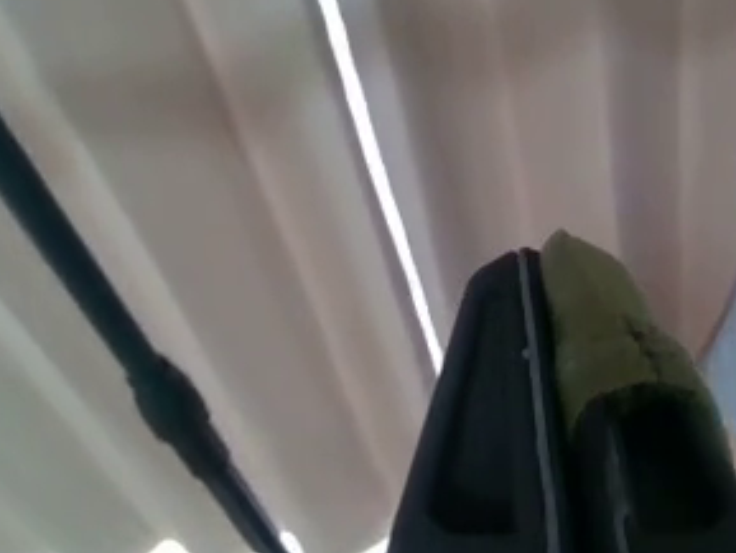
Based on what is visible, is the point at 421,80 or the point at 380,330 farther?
the point at 380,330

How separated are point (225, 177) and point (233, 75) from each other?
4.29 inches

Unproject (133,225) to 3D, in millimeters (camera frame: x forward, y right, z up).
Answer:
(774, -206, 45)

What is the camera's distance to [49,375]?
966 millimetres

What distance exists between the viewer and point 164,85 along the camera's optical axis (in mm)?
694

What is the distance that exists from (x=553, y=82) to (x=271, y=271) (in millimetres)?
345

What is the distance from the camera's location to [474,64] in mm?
665

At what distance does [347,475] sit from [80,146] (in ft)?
1.930

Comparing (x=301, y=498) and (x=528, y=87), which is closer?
(x=528, y=87)

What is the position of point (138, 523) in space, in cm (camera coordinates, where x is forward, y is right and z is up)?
(121.8, -32.5, -35.4)

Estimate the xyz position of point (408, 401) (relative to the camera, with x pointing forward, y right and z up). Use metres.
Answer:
(0.963, 0.048, -0.145)

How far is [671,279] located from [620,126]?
231 mm

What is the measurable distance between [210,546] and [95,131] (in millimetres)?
749

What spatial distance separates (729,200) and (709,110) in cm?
10.4

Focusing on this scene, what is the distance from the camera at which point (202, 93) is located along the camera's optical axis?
700 mm

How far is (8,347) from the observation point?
93.4 cm

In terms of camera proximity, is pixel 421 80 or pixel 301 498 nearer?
pixel 421 80

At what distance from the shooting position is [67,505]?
3.857ft

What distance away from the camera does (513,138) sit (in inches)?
28.14

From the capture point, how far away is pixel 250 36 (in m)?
0.653

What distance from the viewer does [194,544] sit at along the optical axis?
1.244 m
